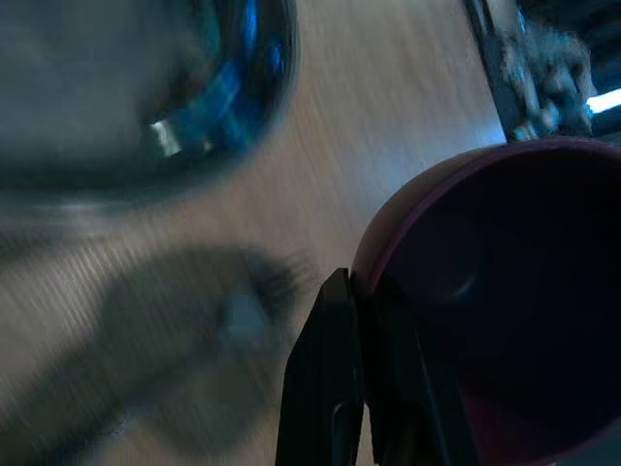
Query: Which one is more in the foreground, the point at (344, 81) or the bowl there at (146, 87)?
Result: It looks like the bowl there at (146, 87) is nearer.
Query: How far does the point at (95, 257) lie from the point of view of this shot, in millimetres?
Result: The camera is 150 mm from the point at (95, 257).
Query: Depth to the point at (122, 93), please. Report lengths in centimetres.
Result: Close to 15.4 cm.
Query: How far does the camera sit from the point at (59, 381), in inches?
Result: It's 5.3 in away.
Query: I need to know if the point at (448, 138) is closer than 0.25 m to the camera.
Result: No
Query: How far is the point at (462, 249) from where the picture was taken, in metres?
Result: Looks like 0.149 m.
